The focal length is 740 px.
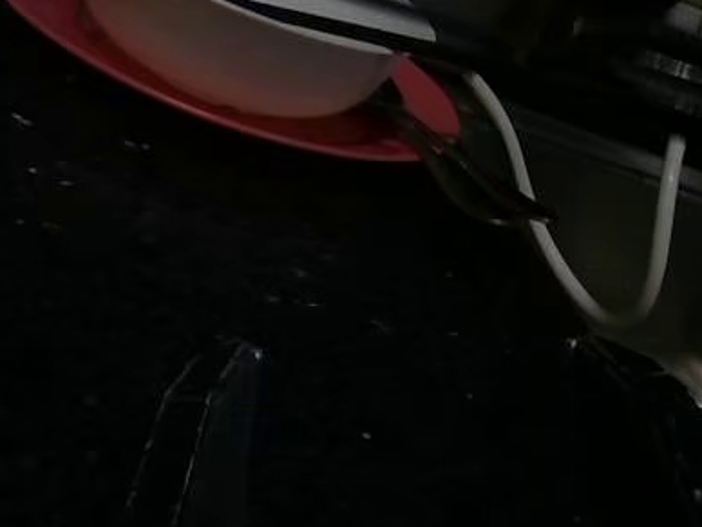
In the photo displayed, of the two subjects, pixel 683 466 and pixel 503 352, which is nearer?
pixel 683 466

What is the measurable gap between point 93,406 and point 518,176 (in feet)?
0.607

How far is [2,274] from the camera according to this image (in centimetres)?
17.7

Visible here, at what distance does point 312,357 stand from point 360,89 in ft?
0.431

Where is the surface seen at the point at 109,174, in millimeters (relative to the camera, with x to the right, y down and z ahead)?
(-75, -27, 230)

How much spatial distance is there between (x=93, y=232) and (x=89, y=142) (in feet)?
0.162

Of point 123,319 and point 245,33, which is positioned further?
point 245,33

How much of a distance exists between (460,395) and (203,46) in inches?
5.68

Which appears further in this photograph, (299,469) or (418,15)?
(418,15)

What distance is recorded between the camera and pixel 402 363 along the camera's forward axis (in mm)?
215

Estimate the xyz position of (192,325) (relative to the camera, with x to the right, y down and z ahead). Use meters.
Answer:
(-0.040, 0.016, 0.190)

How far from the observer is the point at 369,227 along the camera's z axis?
0.273m

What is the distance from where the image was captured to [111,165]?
23.5 centimetres

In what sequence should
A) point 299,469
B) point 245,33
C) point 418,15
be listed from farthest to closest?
point 418,15 → point 245,33 → point 299,469

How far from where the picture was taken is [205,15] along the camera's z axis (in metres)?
0.243

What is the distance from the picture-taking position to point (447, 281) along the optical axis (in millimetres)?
265

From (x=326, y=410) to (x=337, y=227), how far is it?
90 mm

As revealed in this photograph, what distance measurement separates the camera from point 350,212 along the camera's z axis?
27.5cm

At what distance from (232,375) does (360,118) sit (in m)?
0.246

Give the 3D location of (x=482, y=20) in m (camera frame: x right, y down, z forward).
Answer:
(0.089, -0.165, 0.499)

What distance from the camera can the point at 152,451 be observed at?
8.2 cm

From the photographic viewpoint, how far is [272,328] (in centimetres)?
20.3

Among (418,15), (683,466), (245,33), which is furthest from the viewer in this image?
(418,15)
